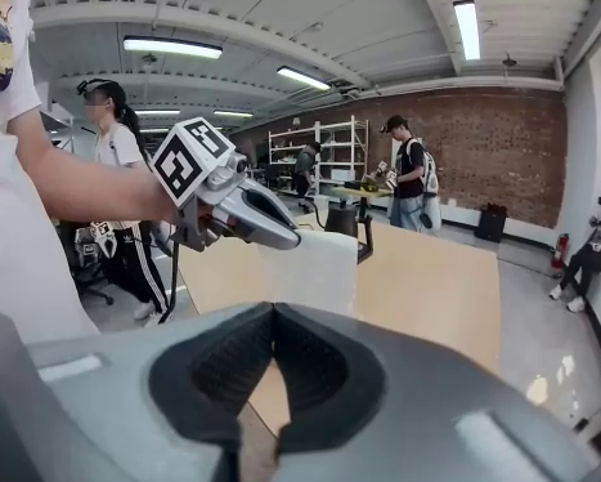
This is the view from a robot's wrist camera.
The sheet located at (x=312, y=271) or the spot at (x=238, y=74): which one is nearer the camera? The sheet located at (x=312, y=271).
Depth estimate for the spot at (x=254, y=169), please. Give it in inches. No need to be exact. 212 in.
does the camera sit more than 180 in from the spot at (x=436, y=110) No.
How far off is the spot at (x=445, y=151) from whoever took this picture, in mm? 2910 mm.
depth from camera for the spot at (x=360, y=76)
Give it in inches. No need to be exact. 122 in.
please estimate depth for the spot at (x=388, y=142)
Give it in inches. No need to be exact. 142 in.
